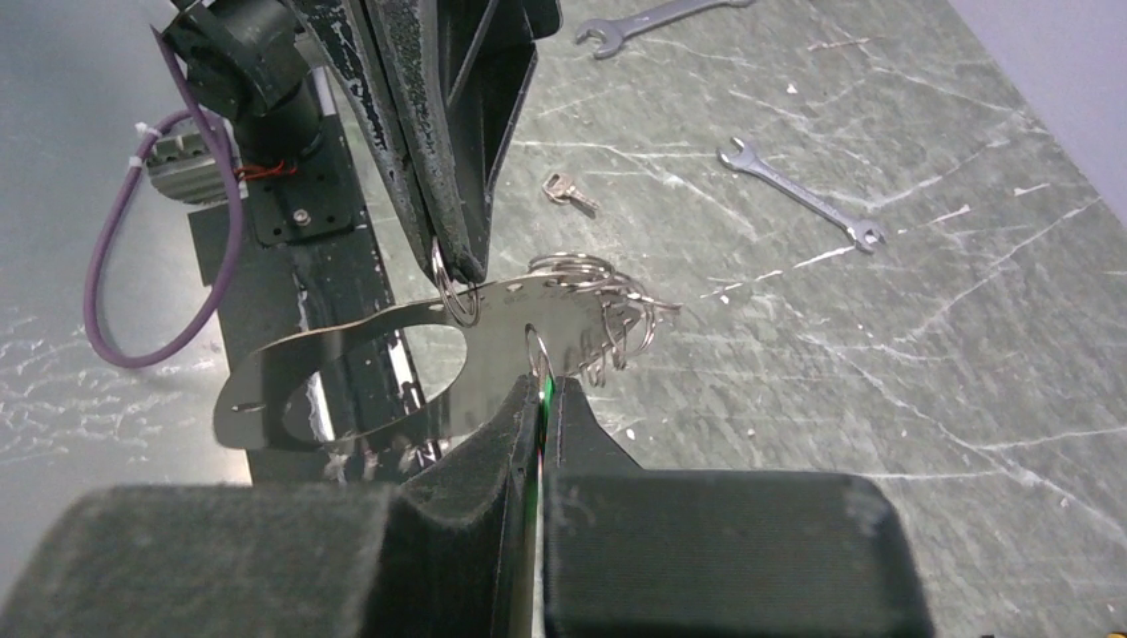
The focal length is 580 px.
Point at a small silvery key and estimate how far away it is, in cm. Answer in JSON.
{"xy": [561, 192], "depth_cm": 49.7}
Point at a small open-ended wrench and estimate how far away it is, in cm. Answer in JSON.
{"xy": [867, 233], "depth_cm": 53.1}
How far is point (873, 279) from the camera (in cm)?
51.3
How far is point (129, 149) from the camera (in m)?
0.454
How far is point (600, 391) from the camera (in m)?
0.438
